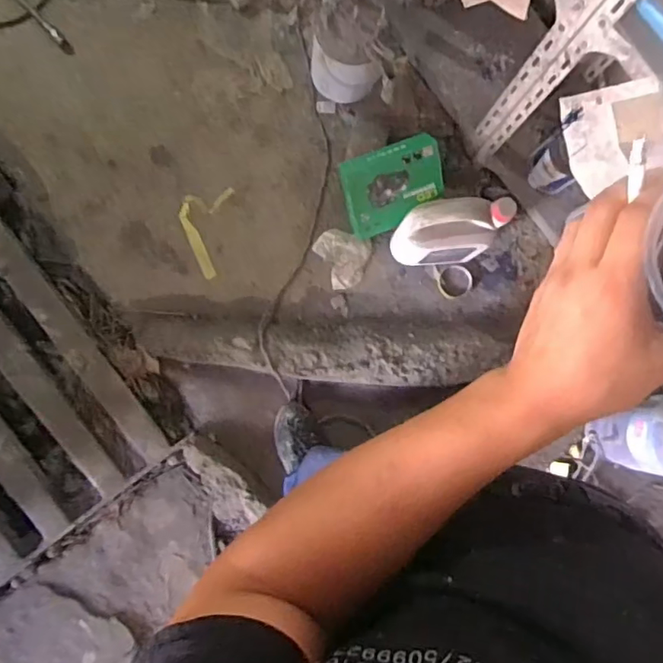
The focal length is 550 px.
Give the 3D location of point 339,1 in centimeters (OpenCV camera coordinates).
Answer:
(1.8, -70.5, 119.3)

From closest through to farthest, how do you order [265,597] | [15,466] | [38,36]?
[265,597] < [15,466] < [38,36]

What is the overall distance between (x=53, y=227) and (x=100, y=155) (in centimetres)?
21.3

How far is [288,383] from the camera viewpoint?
1.30 metres

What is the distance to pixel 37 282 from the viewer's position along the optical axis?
4.440 feet

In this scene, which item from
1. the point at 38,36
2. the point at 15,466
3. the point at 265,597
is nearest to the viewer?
the point at 265,597

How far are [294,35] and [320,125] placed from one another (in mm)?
240

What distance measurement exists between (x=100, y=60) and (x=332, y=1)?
2.054ft

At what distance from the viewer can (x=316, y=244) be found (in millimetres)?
1384

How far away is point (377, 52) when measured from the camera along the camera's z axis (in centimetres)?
120.8

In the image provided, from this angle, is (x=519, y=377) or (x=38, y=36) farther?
(x=38, y=36)

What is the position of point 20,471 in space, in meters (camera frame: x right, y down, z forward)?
(-0.687, 0.311, 1.252)

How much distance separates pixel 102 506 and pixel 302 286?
0.69 m

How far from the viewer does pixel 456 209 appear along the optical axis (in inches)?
44.43

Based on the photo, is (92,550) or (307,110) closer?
(92,550)

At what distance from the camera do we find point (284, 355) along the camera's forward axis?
51.44 inches

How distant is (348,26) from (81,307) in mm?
881

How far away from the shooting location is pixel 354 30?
46.87 inches

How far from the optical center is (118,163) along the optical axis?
1425 millimetres

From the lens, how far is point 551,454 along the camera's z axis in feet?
4.61

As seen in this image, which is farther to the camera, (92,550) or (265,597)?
(92,550)

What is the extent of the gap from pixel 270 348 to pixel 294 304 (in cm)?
13.4

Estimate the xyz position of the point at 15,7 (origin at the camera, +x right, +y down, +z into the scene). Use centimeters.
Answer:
(-78.2, -80.4, 142.4)
